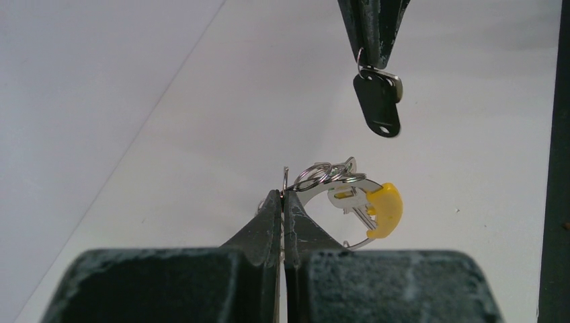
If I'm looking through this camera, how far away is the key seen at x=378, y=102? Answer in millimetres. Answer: 150 mm.
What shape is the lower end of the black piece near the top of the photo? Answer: Its lower end is rounded.
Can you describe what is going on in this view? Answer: A dark gripper reaches in from the bottom edge over a pale, plain surface, where there is a bunch of metal rings and a piece with a yellow end. Near the top, another dark gripper-like tool is at a small black piece with a metal ring. A dark area shows along the right edge.
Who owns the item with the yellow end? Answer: The photo can't tell me that.
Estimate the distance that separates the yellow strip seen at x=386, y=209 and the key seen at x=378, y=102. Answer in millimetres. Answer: Straight line: 65 mm.
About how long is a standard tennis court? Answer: About 24 metres (78 feet)
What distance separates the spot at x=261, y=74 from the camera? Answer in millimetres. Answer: About 560 mm.
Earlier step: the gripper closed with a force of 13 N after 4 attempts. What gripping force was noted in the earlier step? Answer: 13 N
